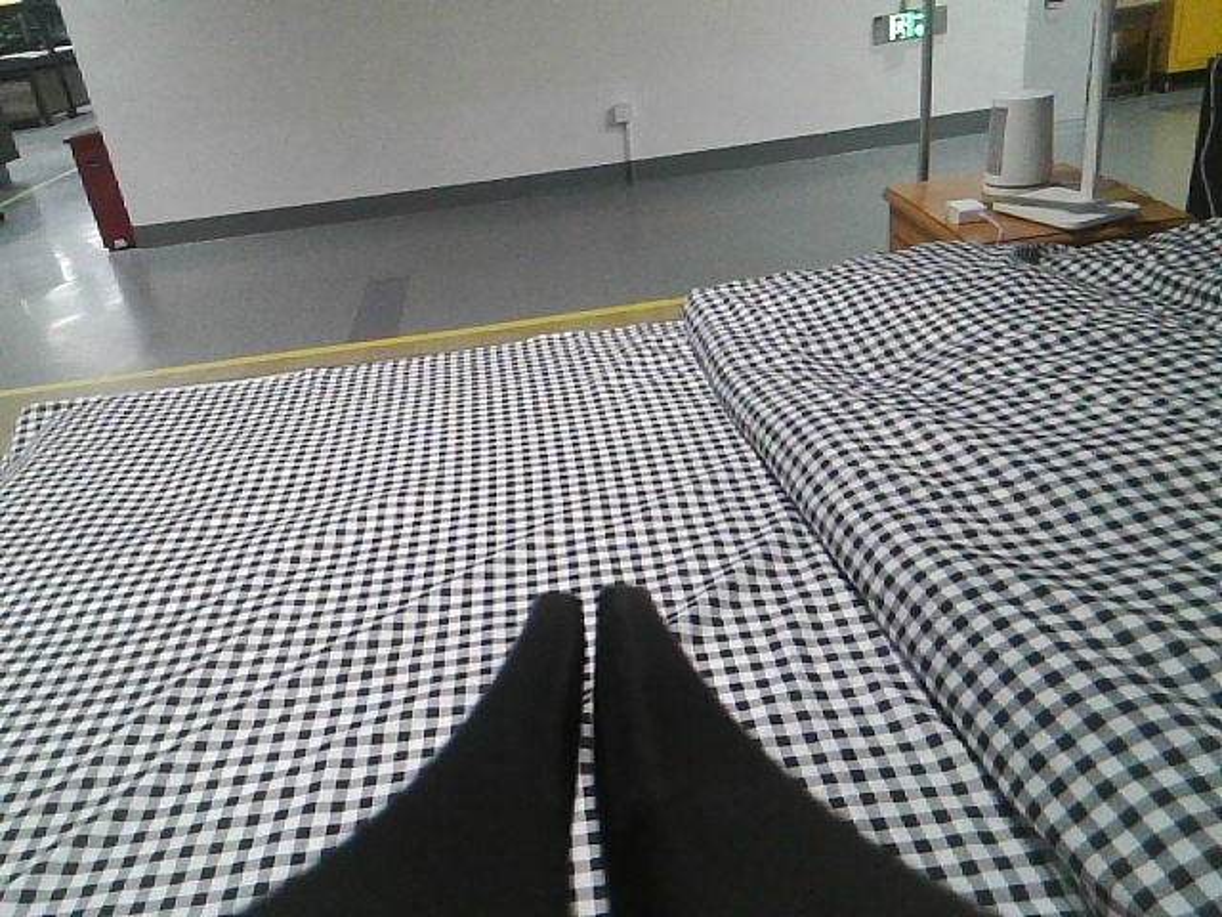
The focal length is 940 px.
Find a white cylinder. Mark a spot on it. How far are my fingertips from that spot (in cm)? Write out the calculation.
Where the fingertips would meet: at (589, 654), depth ≈ 12.0 cm
White cylinder: at (1020, 123), depth ≈ 184.4 cm
Ahead = object depth - fingertip depth = 184.4 - 12.0 = 172.4 cm
Right of the fingertips ≈ 84.0 cm
Down from the fingertips ≈ -60.3 cm
Straight-line distance = √(ahead² + right² + down²) = √(172.4² + 84.0² + (-60.3)²) = 201.0 cm
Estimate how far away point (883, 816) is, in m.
0.624
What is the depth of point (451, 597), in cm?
90.5
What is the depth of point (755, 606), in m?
0.835
